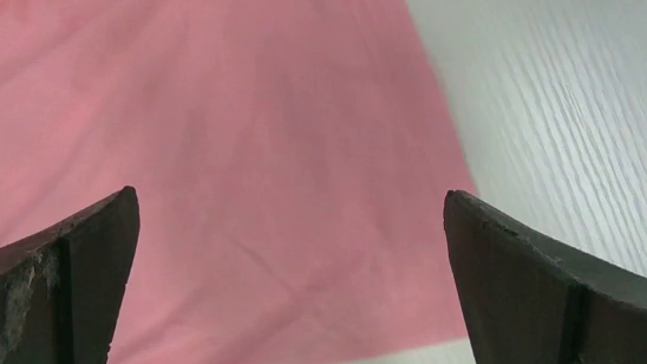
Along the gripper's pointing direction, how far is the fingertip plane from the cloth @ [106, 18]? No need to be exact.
0.14 m or so.

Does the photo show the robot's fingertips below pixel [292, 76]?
Yes.

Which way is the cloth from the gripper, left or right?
I'd say left.

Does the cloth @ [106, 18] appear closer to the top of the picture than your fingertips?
Yes.

